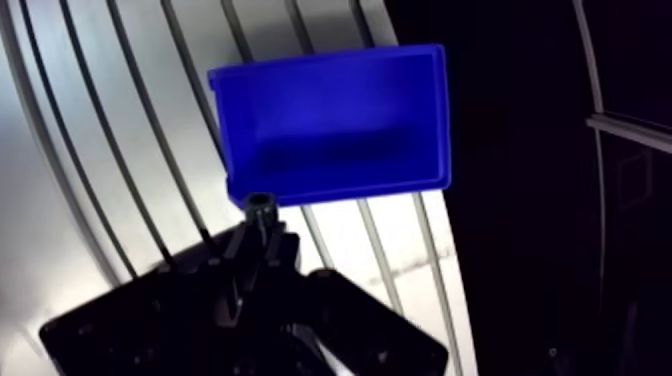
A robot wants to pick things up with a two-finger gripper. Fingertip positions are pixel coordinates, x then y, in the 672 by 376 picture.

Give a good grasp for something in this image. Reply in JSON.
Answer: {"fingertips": [[319, 23], [355, 92]]}

